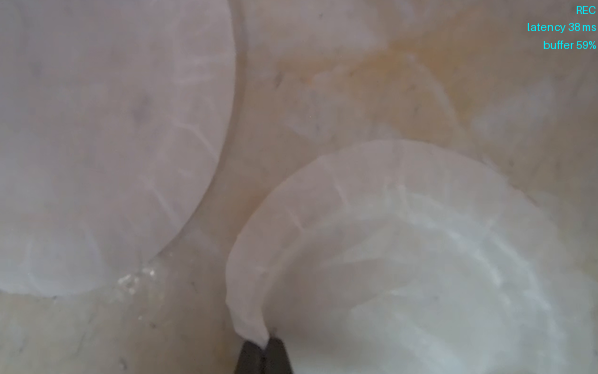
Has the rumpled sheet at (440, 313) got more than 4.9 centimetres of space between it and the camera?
Yep.

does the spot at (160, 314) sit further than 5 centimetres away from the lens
Yep.

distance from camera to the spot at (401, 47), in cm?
9.2 centimetres.

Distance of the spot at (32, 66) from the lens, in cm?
7.7 centimetres.

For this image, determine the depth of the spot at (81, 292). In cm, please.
8.8 centimetres.

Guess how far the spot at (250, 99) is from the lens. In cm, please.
8.8 centimetres.

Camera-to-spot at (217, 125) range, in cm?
8.5 centimetres.

